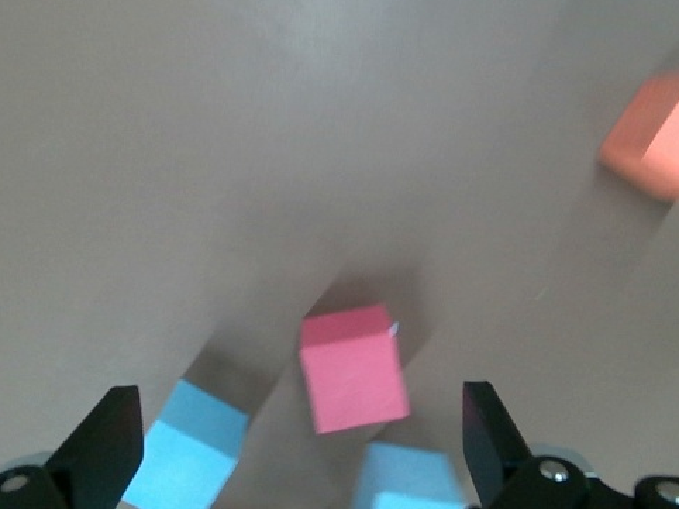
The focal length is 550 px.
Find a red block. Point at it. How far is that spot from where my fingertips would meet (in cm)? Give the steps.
Where the fingertips would meet: pixel (302, 394), depth ≈ 16.4 cm
Red block: pixel (354, 370), depth ≈ 34.8 cm
Ahead = object depth − fingertip depth = 34.8 − 16.4 = 18.4 cm
Right of the fingertips ≈ 2.1 cm
Down from the fingertips ≈ 5.2 cm
Total distance = √(ahead² + right² + down²) = √(18.4² + 2.1² + 5.2²) = 19.2 cm
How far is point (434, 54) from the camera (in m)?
0.385
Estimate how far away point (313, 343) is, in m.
0.352
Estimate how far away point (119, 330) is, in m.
0.398
